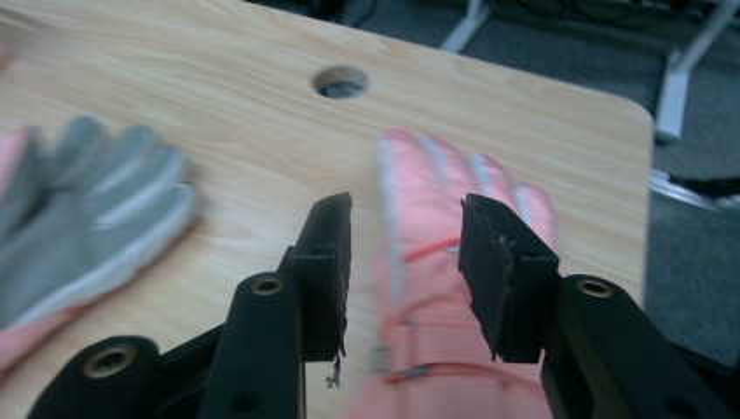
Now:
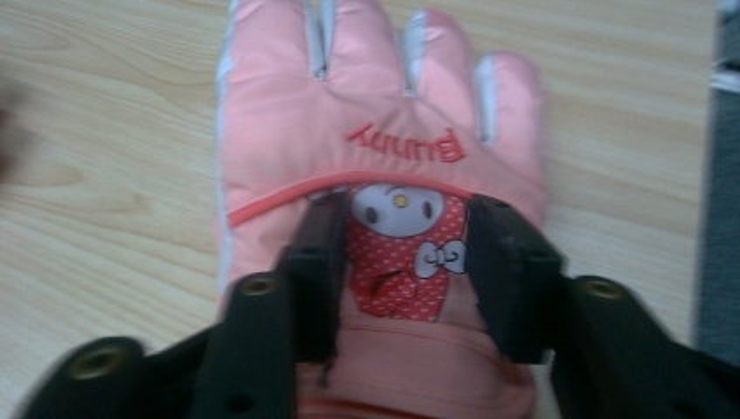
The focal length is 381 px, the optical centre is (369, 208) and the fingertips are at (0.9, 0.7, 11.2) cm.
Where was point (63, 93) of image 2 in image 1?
[229, 173]
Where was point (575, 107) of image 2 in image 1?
[570, 220]
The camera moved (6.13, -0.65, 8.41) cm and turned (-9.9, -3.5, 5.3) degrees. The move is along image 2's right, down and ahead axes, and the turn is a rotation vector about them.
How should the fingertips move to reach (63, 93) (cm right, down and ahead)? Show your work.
In image 1: (229, 173)
Lens distortion: small
Without the rotation = (229, 173) rotated by (9.9, 3.5, -5.3) degrees = (246, 119)
Disparity in x = 246 - 63 = 183 px
Pixels from centre = 246 - 369 = -123 px
Depth = (focal length * move right - pixels from centre * move ahead) / disparity = (381 * 6.13 - (-123) * 8.41) / 183 = (2335.53 - (-1034.43)) / 183 = 3369.96 / 183 = 18.4 cm
Right of the camera ~ -14.9 cm
Down from the camera ~ -5.7 cm
Offset = (right, down, depth) - fingertips = (-14.9, -5.7, 18.4) - (0.9, 0.7, 11.2) = (-15.8, -6.4, 7.2) cm
Between the fingers? no
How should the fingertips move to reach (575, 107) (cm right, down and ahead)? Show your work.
In image 1: (570, 220)
Lens distortion: small
Without the rotation = (570, 220) rotated by (9.9, 3.5, -5.3) degrees = (601, 132)
Disparity in x = 601 - 575 = 26 px
Pixels from centre = 601 - 369 = 232 px
Depth = (focal length * move right - pixels from centre * move ahead) / disparity = (381 * 6.13 - 232 * 8.41) / 26 = (2335.53 - 1951.12) / 26 = 384.41 / 26 = 14.8 cm
Right of the camera = (x - centre x) * depth / focal length = (575 - 369) * 14.8 / 381 = 8.0 cm
Down from the camera = (y - centre y) * depth / focal length = (107 - 208) * 14.8 / 381 = -3.9 cm
Offset = (right, down, depth) - fingertips = (8.0, -3.9, 14.8) - (0.9, 0.7, 11.2) = (7.1, -4.6, 3.6) cm
Between the fingers? no
